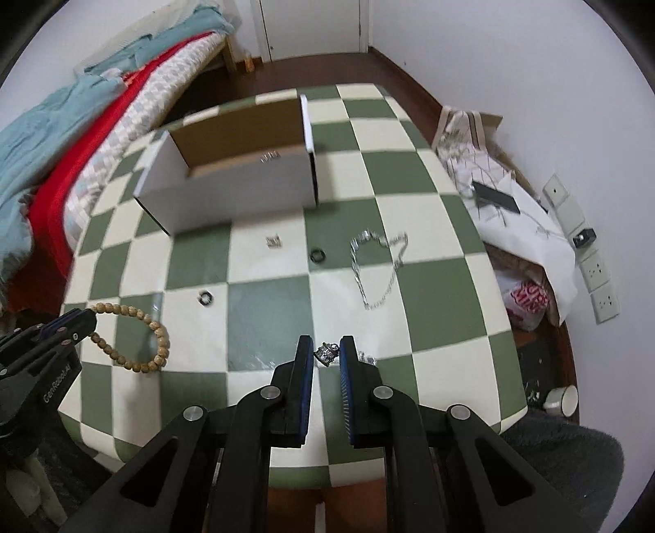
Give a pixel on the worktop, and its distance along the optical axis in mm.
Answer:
(442, 312), 199 mm

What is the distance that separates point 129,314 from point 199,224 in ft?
0.399

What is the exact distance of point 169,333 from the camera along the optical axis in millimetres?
201

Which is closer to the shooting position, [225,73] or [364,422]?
[364,422]

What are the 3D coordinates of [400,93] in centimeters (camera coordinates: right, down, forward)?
(44.9, -110.6, 116.3)

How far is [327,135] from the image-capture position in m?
0.301

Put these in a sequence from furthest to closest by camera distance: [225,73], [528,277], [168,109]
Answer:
[225,73] > [168,109] > [528,277]

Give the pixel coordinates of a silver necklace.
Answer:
[328, 353]

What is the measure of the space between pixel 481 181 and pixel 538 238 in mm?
236

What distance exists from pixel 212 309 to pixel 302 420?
173 millimetres

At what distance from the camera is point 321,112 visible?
32.9cm

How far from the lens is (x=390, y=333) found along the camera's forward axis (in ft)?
0.637

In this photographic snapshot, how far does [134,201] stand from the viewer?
0.282m

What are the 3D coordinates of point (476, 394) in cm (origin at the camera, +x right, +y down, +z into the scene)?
(12.5, 9.7, 16.7)

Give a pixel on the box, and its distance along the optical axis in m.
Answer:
[229,193], 0.212 m

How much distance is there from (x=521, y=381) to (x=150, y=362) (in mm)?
343

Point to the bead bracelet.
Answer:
(135, 336)

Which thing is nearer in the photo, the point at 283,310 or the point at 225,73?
the point at 283,310

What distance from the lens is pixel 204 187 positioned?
19.7cm

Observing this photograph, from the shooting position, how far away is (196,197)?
206mm

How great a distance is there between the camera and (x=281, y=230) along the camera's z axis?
0.239 meters
